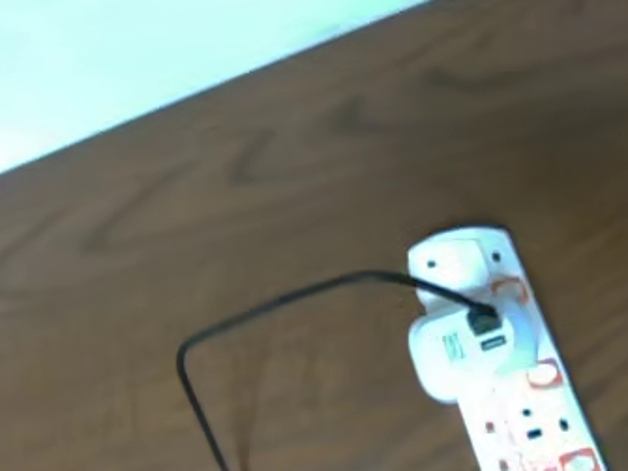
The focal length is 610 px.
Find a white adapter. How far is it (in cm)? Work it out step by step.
Position in the image: (486, 363)
Opposite edges: (473, 449), (578, 405)
Size in the image = √((578 − 473)² + (449 − 405)²) = 114 px
True size ≈ 6.5 cm
Distance from the camera = focal length × true size / size in the image = 610 × 6.5 / 114 = 34.8 cm
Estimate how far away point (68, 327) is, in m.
0.48
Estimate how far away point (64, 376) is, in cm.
46.6
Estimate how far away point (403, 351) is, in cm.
40.4
